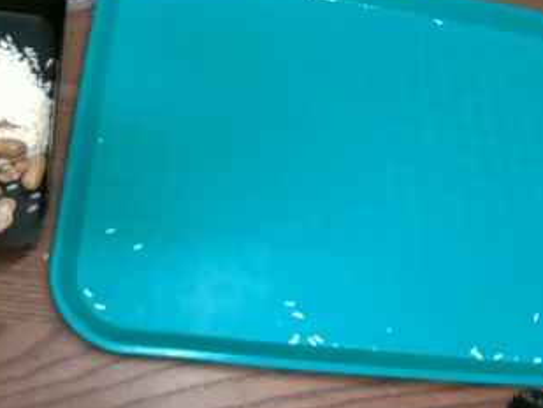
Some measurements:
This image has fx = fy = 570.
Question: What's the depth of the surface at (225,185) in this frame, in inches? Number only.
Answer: 14.8

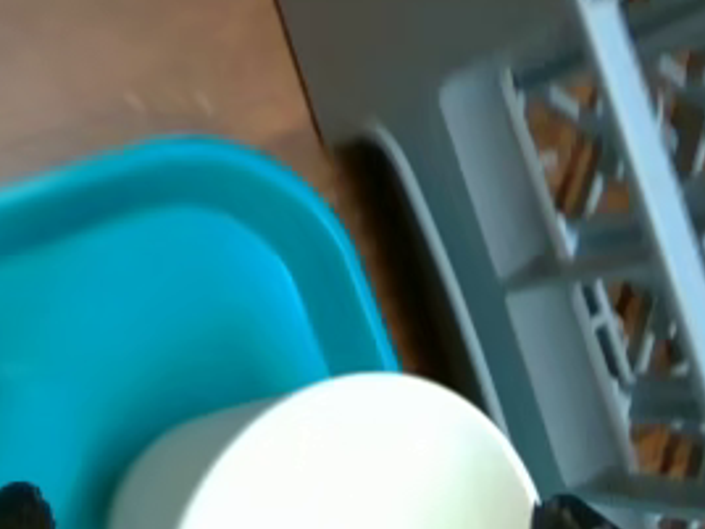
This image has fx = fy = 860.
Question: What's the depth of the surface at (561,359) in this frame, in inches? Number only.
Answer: 8.6

